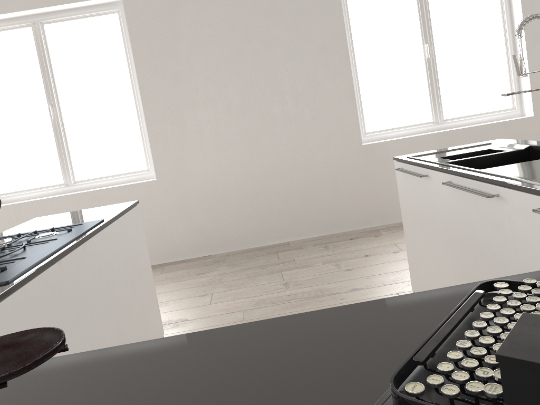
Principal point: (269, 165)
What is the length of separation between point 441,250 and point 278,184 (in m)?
2.56

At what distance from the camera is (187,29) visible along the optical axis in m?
4.44

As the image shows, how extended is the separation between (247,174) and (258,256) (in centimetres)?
81

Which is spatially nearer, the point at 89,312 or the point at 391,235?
the point at 89,312

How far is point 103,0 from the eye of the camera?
4.45m

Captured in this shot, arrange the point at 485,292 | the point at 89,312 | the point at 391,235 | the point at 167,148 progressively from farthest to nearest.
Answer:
1. the point at 167,148
2. the point at 391,235
3. the point at 89,312
4. the point at 485,292

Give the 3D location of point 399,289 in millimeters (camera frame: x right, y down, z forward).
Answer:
(835, 800, 2995)

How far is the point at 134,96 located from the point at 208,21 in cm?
104

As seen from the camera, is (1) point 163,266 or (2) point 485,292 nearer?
(2) point 485,292

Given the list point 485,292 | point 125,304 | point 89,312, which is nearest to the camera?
point 485,292

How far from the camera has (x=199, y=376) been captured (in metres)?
0.61

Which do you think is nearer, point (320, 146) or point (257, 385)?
point (257, 385)

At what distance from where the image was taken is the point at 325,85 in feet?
14.9

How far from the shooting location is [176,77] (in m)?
4.47

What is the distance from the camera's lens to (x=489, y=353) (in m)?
0.52

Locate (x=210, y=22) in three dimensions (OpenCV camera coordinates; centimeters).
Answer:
(-57, -135, 444)

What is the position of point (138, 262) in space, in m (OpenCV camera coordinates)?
(-0.68, 0.50, 2.40)

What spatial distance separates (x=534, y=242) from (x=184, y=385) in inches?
46.9

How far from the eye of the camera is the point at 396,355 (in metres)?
0.58

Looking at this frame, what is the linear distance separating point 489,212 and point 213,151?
3220mm

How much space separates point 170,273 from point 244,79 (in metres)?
1.94

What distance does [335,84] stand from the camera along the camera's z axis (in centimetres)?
454

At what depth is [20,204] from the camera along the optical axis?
14.8 ft
